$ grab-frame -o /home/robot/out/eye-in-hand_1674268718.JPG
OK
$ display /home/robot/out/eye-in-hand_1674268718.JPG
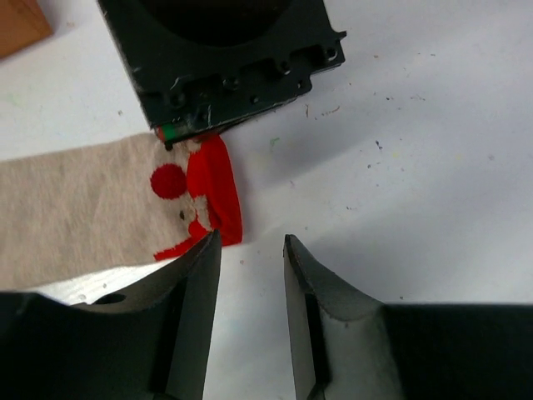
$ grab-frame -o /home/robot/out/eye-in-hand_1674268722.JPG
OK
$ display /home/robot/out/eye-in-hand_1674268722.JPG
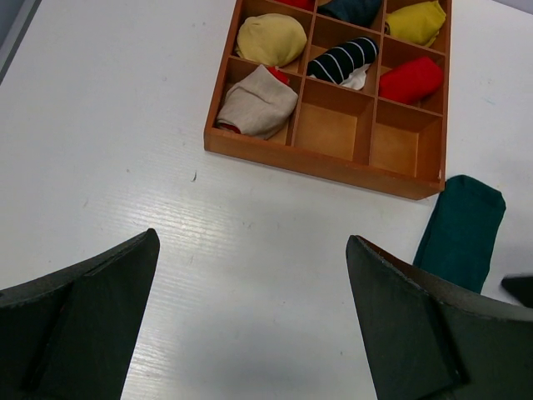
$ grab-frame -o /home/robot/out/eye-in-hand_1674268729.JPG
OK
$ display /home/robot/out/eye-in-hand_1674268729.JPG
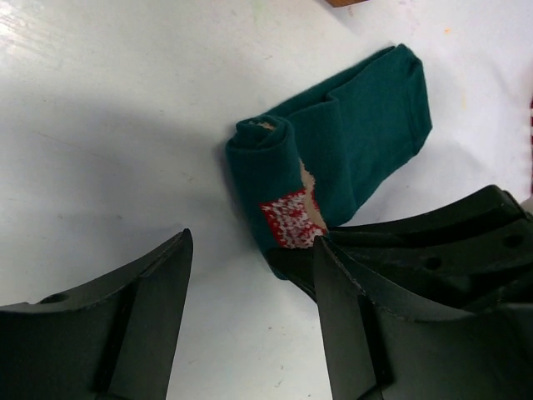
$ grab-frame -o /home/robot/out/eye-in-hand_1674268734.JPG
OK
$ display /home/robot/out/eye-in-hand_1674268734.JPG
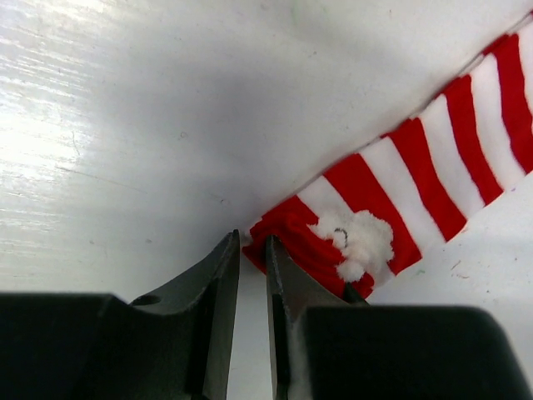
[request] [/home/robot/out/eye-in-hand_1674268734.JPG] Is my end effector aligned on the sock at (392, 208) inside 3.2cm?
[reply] No
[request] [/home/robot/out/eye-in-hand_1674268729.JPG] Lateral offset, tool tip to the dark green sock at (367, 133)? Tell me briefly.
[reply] Close to 7.2cm right.
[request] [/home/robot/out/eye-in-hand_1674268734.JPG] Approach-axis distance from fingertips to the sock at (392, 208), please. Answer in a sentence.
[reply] That'd be 2.5cm.
